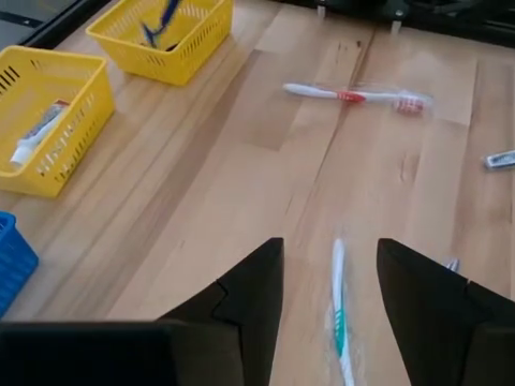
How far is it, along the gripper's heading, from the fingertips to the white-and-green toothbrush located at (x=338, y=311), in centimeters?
Around 12.6 centimeters to go.
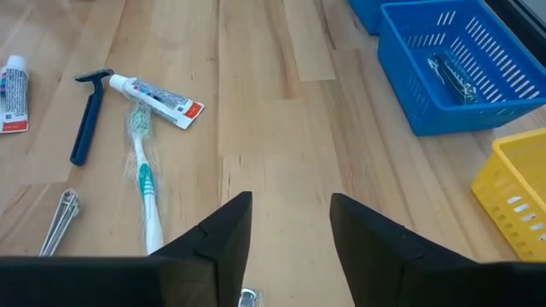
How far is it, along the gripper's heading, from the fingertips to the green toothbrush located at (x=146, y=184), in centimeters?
Around 11.9 centimeters to go.
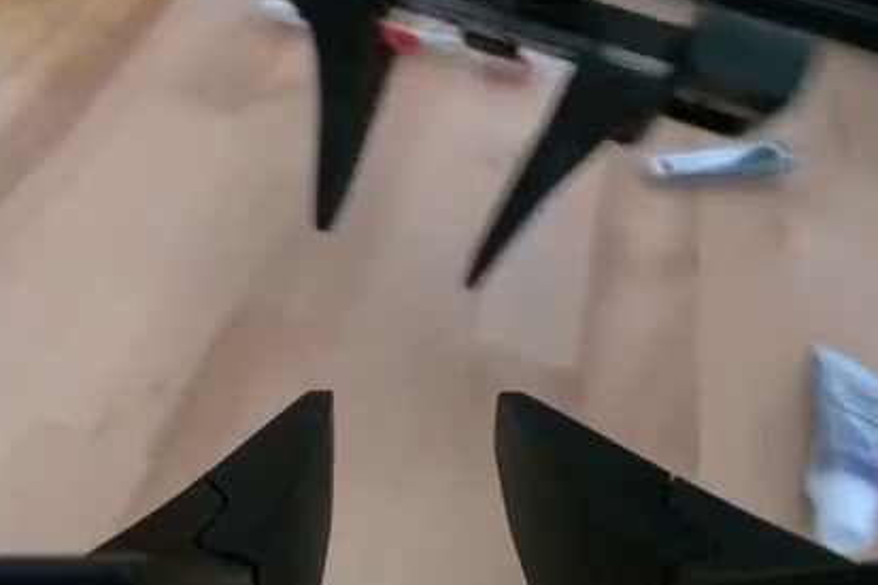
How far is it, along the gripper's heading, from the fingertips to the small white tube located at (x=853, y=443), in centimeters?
Around 11.8 centimeters to go.
